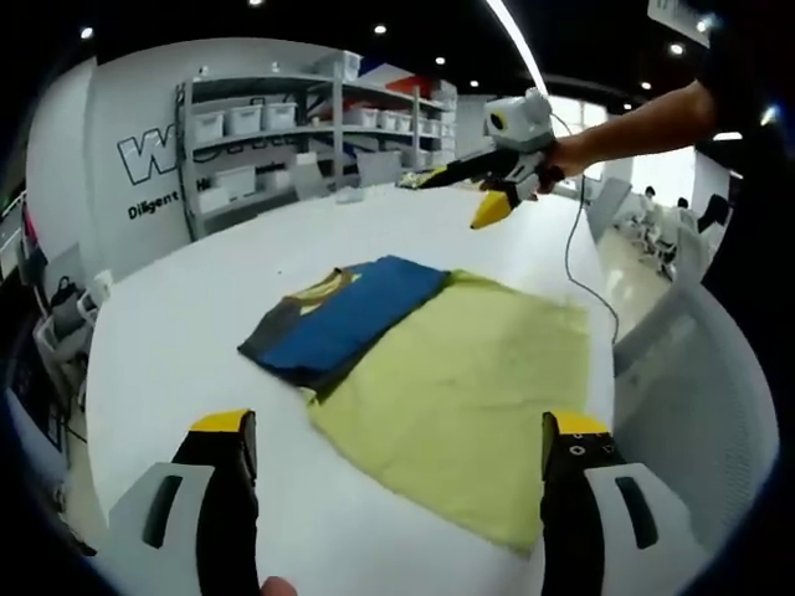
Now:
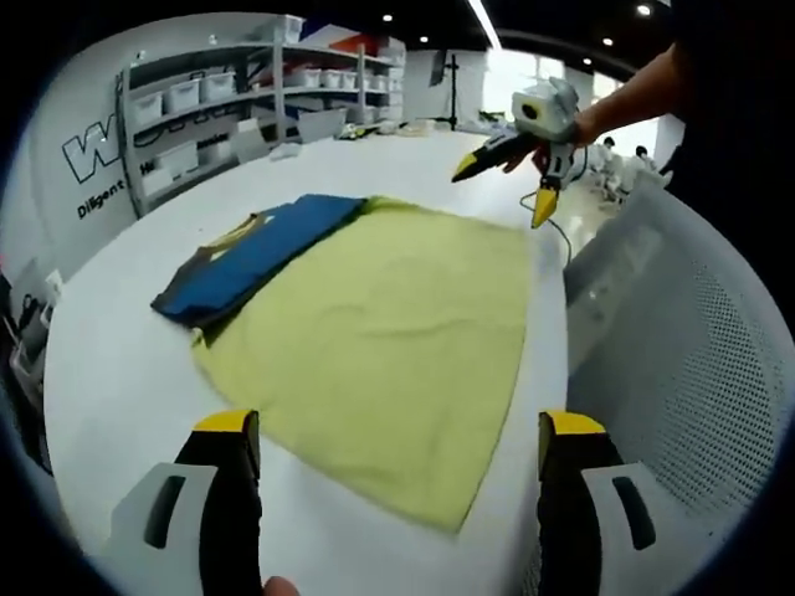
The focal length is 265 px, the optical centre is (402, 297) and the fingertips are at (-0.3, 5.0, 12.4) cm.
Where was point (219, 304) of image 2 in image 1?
[326, 366]
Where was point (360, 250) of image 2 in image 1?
[453, 326]
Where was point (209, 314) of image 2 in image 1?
[319, 376]
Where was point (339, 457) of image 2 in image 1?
[450, 504]
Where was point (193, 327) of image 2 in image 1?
[301, 386]
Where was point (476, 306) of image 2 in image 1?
[550, 385]
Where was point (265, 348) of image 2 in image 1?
[382, 415]
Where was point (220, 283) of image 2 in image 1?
[322, 343]
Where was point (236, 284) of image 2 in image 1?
[340, 347]
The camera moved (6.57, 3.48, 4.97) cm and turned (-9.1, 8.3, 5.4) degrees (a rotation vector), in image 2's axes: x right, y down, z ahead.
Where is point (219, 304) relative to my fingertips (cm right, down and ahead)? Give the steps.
Same point in image 1: (326, 366)
Lens distortion: too large to triangulate
Depth ≈ 21.6 cm
Right of the camera ≈ -18.2 cm
Down from the camera ≈ 0.7 cm
Offset = (right, down, depth) - fingertips = (-18.2, 0.7, 21.6) - (-0.3, 5.0, 12.4) = (-17.9, -4.3, 9.2) cm
Would closing now pinch that exact spot? no
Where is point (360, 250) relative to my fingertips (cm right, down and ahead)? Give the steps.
Same point in image 1: (453, 326)
Lens distortion: small
Corrected for the turn = (453, 326) rotated by (9.1, -8.3, -5.4) degrees = (414, 281)
Disparity in x = 414 - 360 = 54 px
Pixels from centre = 414 - 402 = 12 px
Depth = (focal length × move right - pixels from centre × move ahead) / disparity = (265 × 6.57 - 12 × 4.97) / 54 = (1741.05 - 59.64) / 54 = 1681.41 / 54 = 31.1 cm
Right of the camera ≈ -5.0 cm
Down from the camera ≈ -5.7 cm
Offset = (right, down, depth) - fingertips = (-5.0, -5.7, 31.1) - (-0.3, 5.0, 12.4) = (-4.7, -10.7, 18.7) cm
Would closing now pinch that exact spot? no
